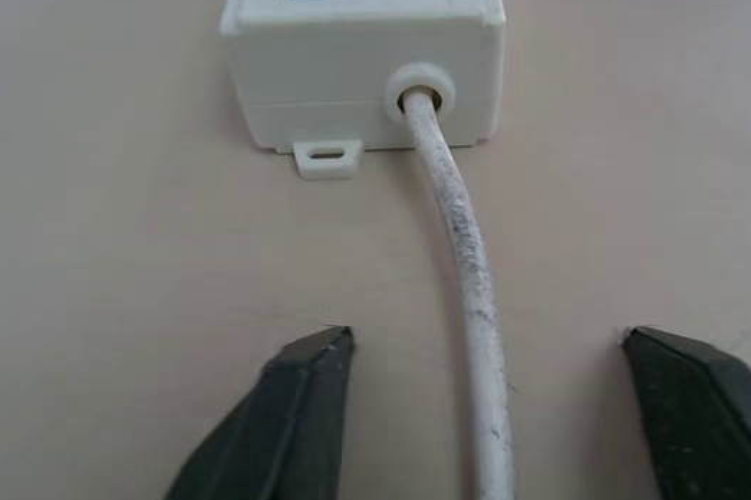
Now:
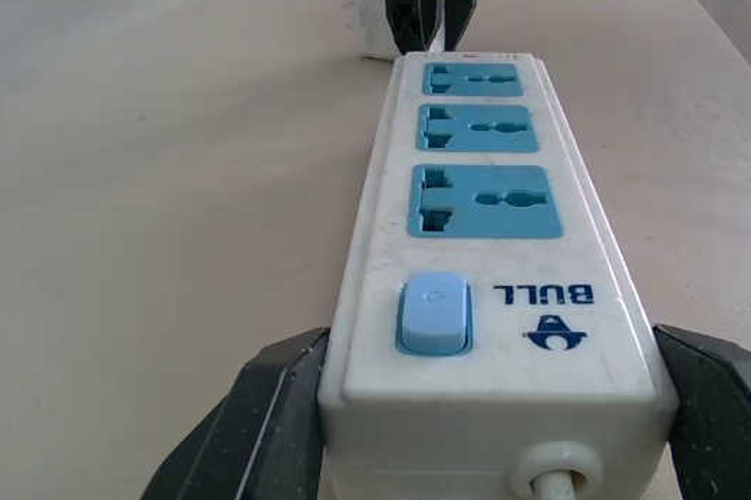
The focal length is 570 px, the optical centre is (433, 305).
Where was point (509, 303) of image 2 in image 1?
moved
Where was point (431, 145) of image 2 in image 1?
out of view
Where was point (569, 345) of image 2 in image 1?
moved
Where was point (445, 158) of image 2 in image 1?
out of view
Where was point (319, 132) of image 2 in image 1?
out of view
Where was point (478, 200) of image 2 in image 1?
out of view
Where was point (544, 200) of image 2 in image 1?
out of view
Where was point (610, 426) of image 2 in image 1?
moved
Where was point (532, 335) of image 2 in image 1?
moved
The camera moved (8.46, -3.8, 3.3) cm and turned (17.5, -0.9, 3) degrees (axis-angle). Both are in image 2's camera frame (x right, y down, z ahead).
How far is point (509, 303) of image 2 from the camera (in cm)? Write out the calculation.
Same point in image 1: it moved, so can't triangulate
Depth ~ 10.0 cm
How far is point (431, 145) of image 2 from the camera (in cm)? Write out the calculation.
Same point in image 1: out of view, so can't triangulate
Depth ~ 16.0 cm
